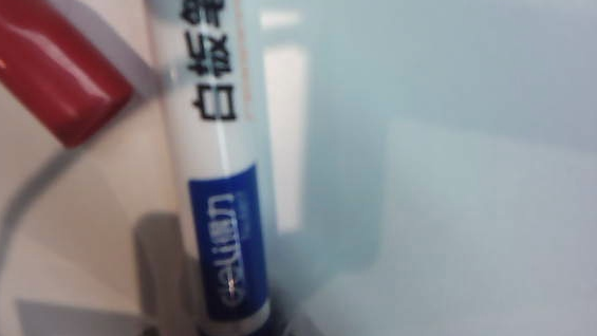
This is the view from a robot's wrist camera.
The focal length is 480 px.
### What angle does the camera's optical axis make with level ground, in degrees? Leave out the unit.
65

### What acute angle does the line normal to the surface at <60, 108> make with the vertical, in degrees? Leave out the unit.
2

